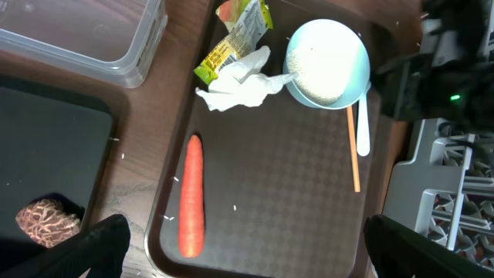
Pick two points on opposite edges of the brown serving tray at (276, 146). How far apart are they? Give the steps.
Physical size ~ 30.6 cm
Edges: (162, 173), (380, 193)
Apparent size = sqrt((380 - 162)**2 + (193 - 173)**2) = 219 px
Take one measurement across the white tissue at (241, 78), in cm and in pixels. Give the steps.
Physical size ~ 6.3 cm
Edges: (231, 64), (260, 105)
Apparent size = sqrt((260 - 231)**2 + (105 - 64)**2) = 50 px
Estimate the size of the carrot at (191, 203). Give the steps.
Physical size ~ 13.9 cm
Edges: (191, 137), (191, 257)
Apparent size = 257 - 137 = 120 px
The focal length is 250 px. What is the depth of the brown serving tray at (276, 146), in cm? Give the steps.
Distance from the camera = focal length * physical size / apparent size = 250 * 30.6 / 219 = 34.9 cm
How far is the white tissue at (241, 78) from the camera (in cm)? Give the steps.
Distance from the camera = focal length * physical size / apparent size = 250 * 6.3 / 50 = 31.5 cm
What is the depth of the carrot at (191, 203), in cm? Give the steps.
Distance from the camera = focal length * physical size / apparent size = 250 * 13.9 / 120 = 29.0 cm
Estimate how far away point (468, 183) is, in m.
0.33
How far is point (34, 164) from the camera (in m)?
0.28
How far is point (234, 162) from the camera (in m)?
0.33
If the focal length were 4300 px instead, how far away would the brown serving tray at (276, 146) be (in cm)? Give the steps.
Distance from the camera = focal length * physical size / apparent size = 4300 * 30.6 / 219 = 600.8 cm
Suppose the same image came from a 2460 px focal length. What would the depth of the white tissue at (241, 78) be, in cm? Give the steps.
Distance from the camera = focal length * physical size / apparent size = 2460 * 6.3 / 50 = 310.0 cm
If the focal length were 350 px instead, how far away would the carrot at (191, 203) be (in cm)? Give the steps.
Distance from the camera = focal length * physical size / apparent size = 350 * 13.9 / 120 = 40.5 cm
